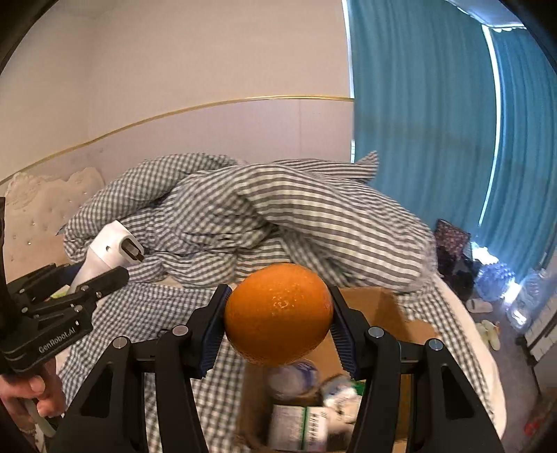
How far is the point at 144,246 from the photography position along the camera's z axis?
64.1 cm

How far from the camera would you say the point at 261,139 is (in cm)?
123.6

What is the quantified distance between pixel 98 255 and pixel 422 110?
176.6 centimetres

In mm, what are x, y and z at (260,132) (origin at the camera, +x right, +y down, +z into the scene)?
(-108, -620, 1216)

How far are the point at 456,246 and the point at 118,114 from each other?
9.806 feet

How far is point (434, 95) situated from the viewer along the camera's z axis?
1.016 metres

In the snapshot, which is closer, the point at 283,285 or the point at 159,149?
the point at 283,285

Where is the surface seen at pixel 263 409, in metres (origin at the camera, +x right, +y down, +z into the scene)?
(-0.023, 0.276, 0.254)

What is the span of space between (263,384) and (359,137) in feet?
4.631

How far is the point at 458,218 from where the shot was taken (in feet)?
4.990

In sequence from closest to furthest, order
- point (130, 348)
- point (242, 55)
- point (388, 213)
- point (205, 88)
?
point (130, 348) < point (388, 213) < point (242, 55) < point (205, 88)

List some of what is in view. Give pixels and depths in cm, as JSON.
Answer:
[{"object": "box", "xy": [379, 307], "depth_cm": 38.1}]

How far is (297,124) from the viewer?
3.880 ft

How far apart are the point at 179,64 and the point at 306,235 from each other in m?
1.409

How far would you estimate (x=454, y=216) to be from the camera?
59.82 inches

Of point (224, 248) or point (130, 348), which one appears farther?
point (224, 248)

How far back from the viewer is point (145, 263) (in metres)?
0.602

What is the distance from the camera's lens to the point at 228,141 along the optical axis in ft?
4.079
